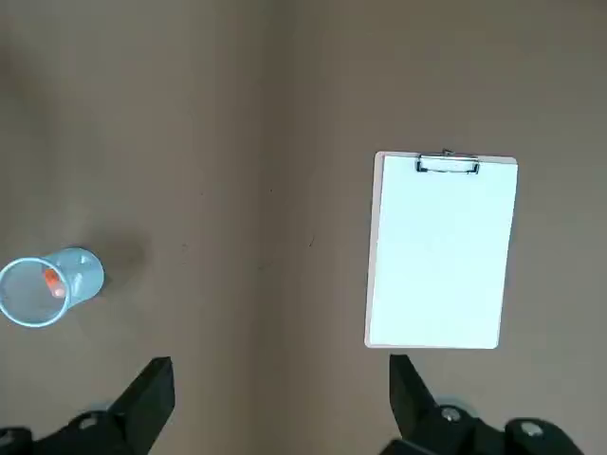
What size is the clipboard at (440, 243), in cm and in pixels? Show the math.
Real span ≈ 31.6 cm
Endpoints: (435, 347), (446, 150)
Span in the image = √((446 - 435)² + (347 - 150)²) = 197 px
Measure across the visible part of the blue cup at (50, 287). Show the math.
Real span ≈ 8.1 cm
Endpoints: (45, 257), (57, 319)
Span in the image = √((57 - 45)² + (319 - 257)²) = 63 px
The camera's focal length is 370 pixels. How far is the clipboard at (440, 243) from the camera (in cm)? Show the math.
Distance = focal length · real span / span in the image = 370 · 31.6 / 197 = 59.4 cm
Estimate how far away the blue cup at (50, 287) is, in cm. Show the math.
Distance = focal length · real span / span in the image = 370 · 8.1 / 63 = 47.6 cm
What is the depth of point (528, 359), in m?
0.607
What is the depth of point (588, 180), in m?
0.580
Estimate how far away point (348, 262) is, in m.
0.574
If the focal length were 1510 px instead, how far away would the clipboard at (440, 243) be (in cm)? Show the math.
Distance = focal length · real span / span in the image = 1510 · 31.6 / 197 = 242.2 cm
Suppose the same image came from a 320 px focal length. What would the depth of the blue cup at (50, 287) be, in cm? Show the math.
Distance = focal length · real span / span in the image = 320 · 8.1 / 63 = 41.1 cm
